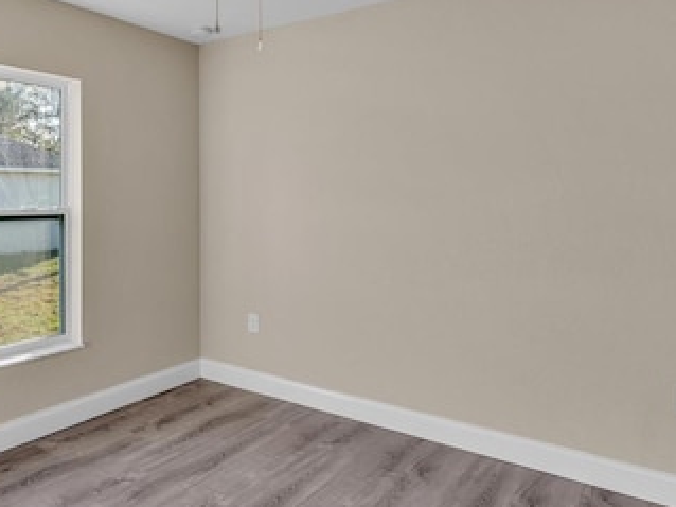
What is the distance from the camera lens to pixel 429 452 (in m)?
3.23

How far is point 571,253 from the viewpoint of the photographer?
3000 millimetres

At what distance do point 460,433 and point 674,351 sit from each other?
1.04m

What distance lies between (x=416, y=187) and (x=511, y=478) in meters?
1.46

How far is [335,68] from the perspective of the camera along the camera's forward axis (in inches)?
136

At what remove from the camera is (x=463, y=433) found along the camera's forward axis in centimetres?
331

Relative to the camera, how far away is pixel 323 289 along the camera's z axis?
3.65 m

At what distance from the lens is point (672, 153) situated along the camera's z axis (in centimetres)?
277

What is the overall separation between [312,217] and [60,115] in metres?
1.63

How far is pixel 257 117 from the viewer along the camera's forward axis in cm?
376

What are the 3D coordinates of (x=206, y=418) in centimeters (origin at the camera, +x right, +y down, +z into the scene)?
(-78, 97, 342)

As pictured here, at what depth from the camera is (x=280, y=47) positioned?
11.9ft

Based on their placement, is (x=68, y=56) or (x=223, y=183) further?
(x=223, y=183)

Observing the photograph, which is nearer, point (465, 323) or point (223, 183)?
point (465, 323)

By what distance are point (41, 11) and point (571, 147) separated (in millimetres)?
2735

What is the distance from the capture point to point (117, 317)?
3450 mm

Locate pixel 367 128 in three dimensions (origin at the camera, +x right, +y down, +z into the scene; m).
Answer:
(0.15, -0.72, 3.42)

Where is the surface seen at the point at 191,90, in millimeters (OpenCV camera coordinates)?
(-1024, -1145, 3902)

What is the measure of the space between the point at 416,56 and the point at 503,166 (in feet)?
2.46

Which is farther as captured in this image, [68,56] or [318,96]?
[318,96]

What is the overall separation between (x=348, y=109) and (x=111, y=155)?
145 cm
